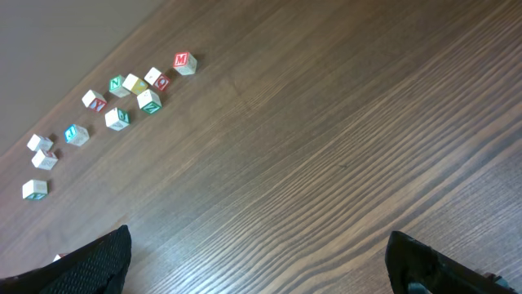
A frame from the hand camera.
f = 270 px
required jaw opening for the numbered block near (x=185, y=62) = 4.4 cm
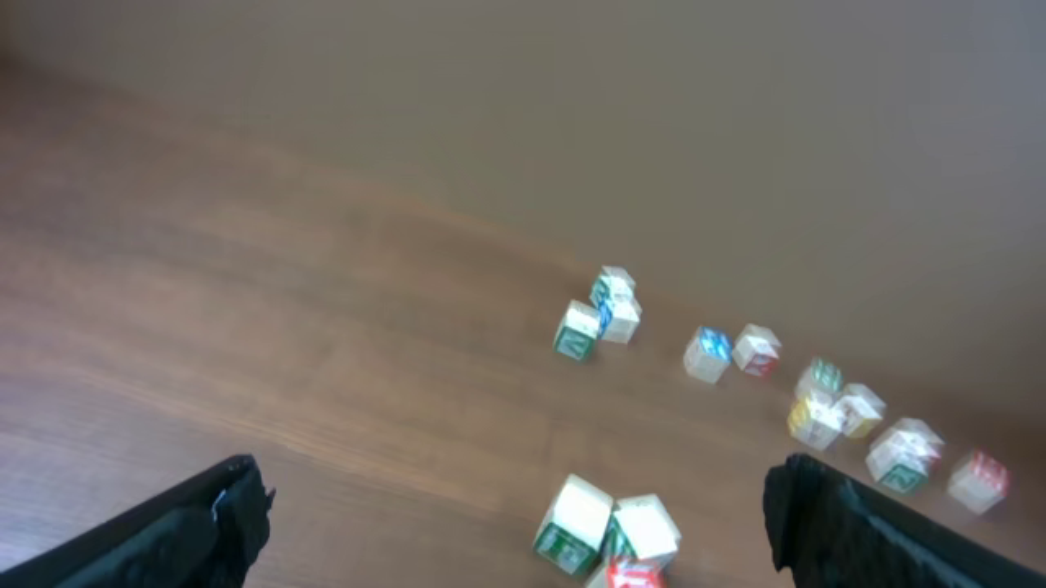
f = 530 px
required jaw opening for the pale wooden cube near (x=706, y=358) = 4.0 cm
